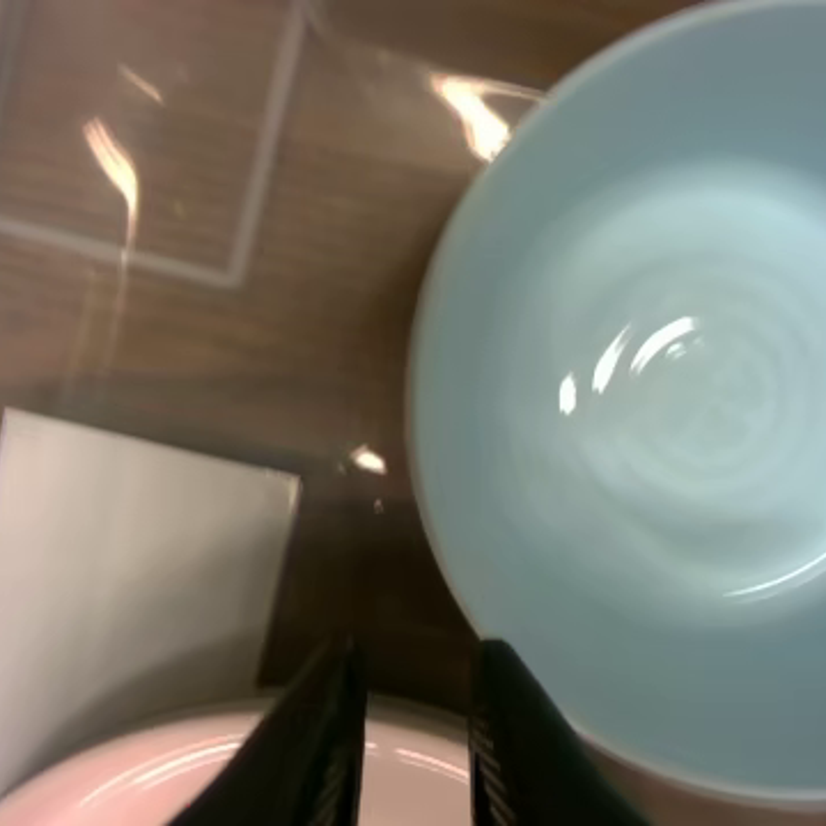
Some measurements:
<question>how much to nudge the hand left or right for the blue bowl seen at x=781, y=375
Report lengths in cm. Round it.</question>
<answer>right 8 centimetres</answer>
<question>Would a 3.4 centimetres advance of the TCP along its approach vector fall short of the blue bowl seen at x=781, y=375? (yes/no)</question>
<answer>yes</answer>
